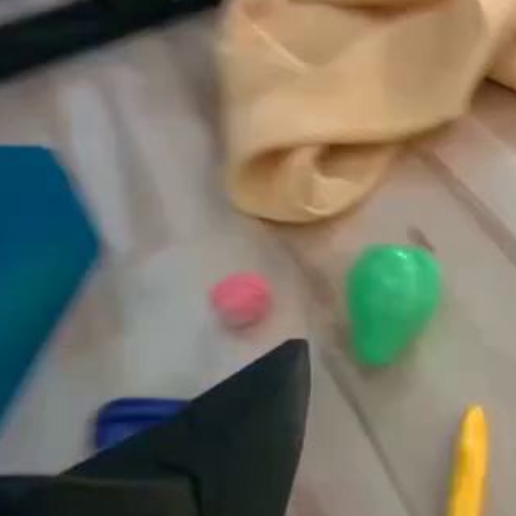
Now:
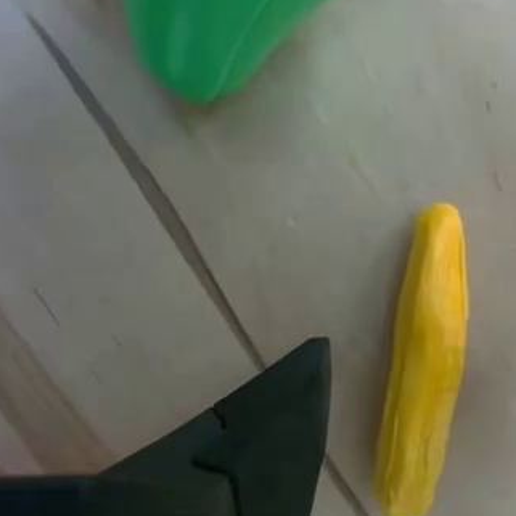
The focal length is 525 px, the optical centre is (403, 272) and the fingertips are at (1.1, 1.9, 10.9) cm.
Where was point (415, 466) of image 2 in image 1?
out of view
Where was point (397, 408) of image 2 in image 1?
[451, 492]
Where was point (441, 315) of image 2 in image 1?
[472, 446]
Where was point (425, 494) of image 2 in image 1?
out of view
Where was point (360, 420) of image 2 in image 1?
[437, 505]
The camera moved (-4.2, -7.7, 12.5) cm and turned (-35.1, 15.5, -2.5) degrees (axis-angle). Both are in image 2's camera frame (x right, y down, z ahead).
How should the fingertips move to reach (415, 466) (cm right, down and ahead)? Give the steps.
Same point in image 1: out of view, so can't triangulate
Depth ≈ 10.1 cm
Right of the camera = (x - centre x) * depth / focal length = (415 - 403) * 10.1 / 525 = 0.2 cm
Down from the camera = (y - centre y) * depth / focal length = (466 - 272) * 10.1 / 525 = 3.7 cm
From the fingertips = (right, down, depth) - fingertips = (0.2, 3.7, 10.1) - (1.1, 1.9, 10.9) = (-0.9, 1.8, -0.8) cm
If I closed now, would that point be between the fingertips? maybe
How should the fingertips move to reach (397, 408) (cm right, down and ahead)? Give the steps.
Same point in image 1: (451, 492)
Lens distortion: small
With the camera's turn undone = (451, 492) rotated by (35.1, -15.5, 2.5) degrees = (302, 154)
Parallax in y = 154 - 408 = -254 px
Pixels from centre = 154 - 272 = -118 px
Depth = (focal length * move down - pixels from centre * move ahead) / parallax = (525 * (-7.7) - (-118) * 12.5) / (-254) = (-4042.5 - (-1475)) / (-254) = -2567.5 / (-254) = 10.1 cm
Right of the camera = (x - centre x) * depth / focal length = (397 - 403) * 10.1 / 525 = -0.1 cm
Down from the camera = (y - centre y) * depth / focal length = (408 - 272) * 10.1 / 525 = 2.6 cm
From the fingertips = (right, down, depth) - fingertips = (-0.1, 2.6, 10.1) - (1.1, 1.9, 10.9) = (-1.2, 0.7, -0.8) cm
If I closed now, would that point be between the fingertips? yes
